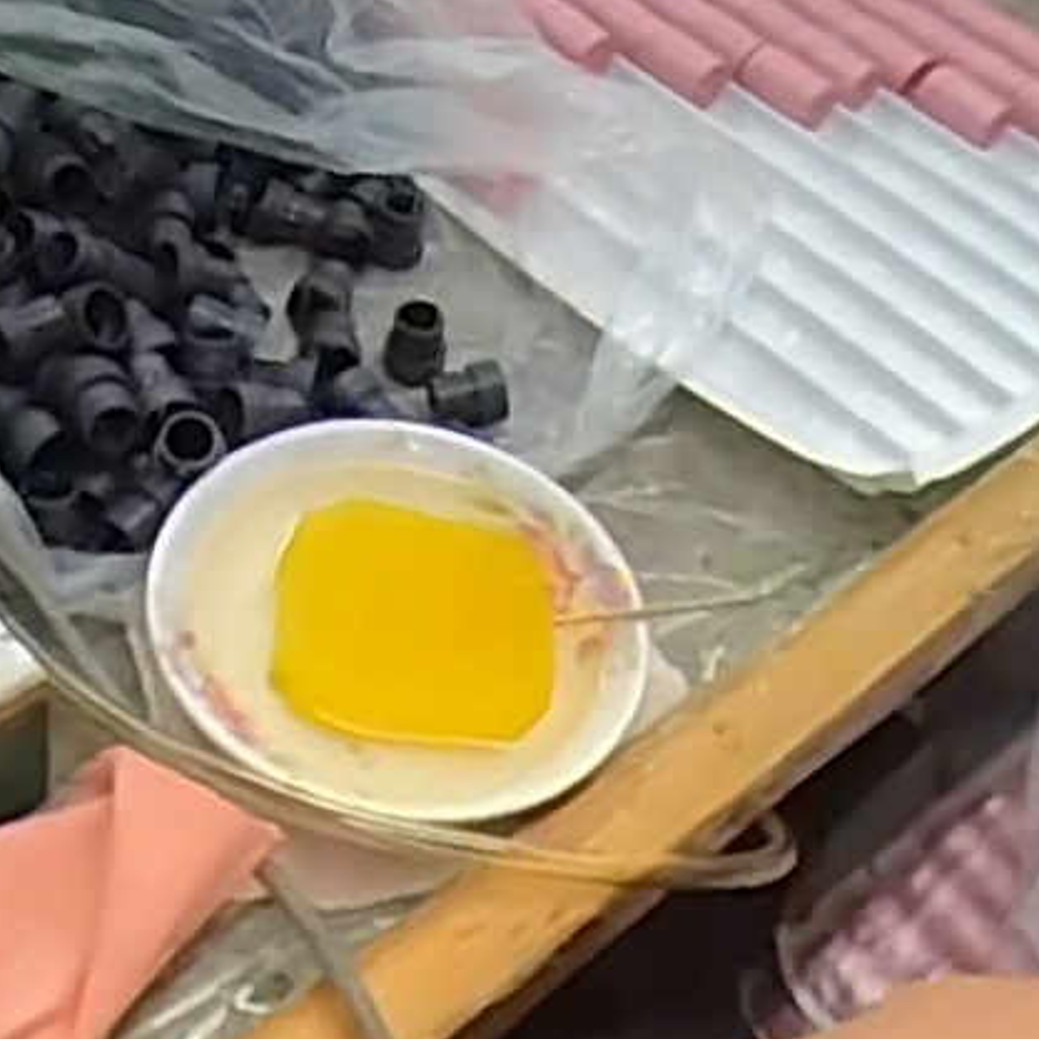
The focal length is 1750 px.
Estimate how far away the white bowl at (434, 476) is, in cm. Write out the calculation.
Opposite edges: (146, 628), (648, 628)
Real span ≈ 14.0 cm
Apparent span = 648 − 146 = 502 px
Distance = focal length × real span ÷ apparent span = 1750 × 14.0 ÷ 502 = 48.8 cm
